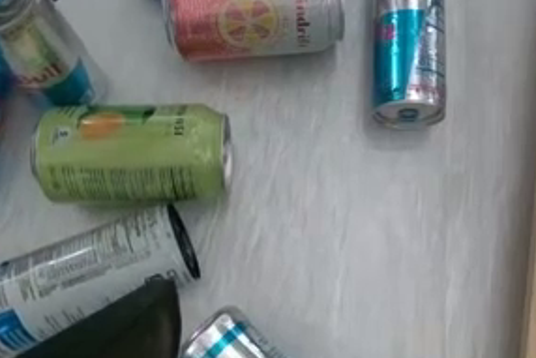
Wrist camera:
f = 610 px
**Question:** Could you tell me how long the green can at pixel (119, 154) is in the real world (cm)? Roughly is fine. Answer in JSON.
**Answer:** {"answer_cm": 13}

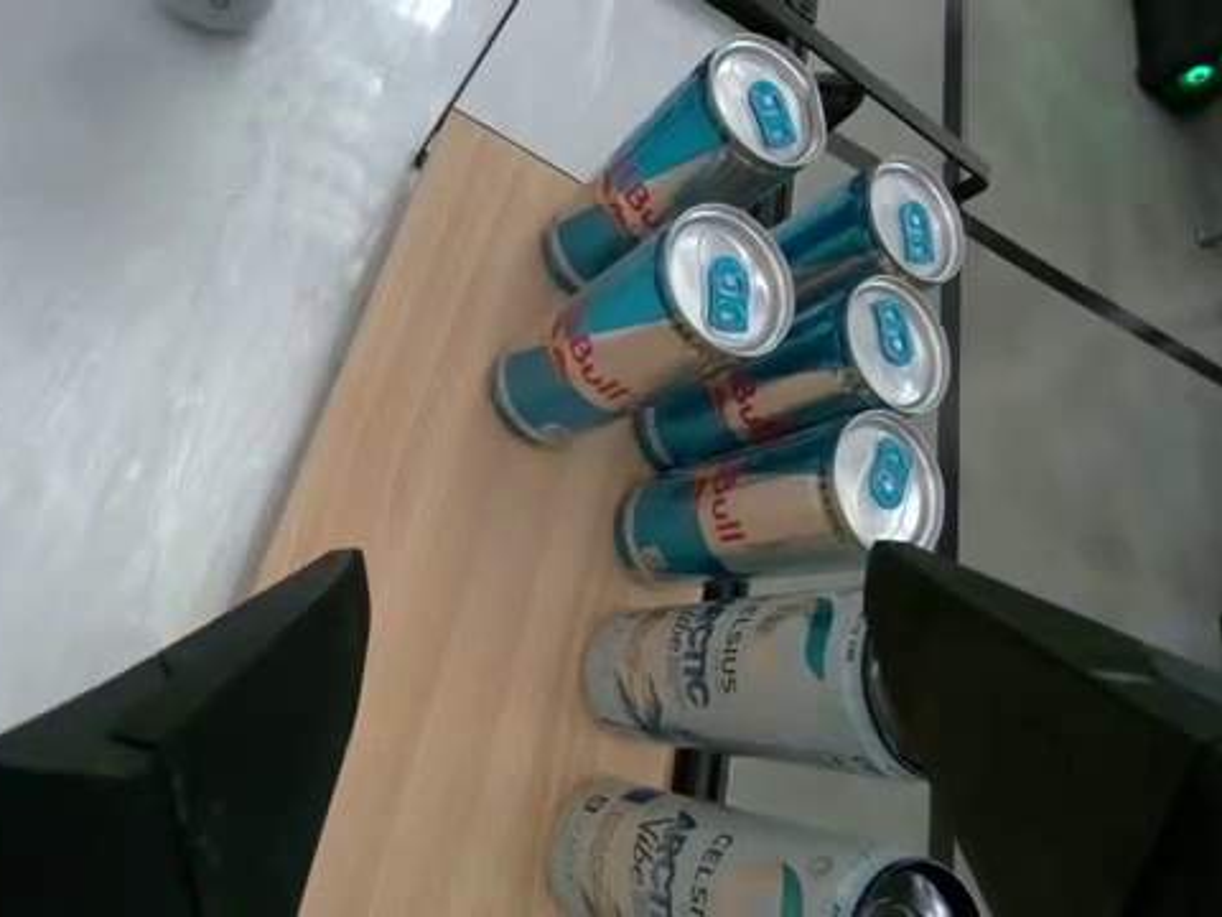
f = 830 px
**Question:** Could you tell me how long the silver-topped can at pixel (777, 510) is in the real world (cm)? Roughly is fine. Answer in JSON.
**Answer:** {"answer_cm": 14}

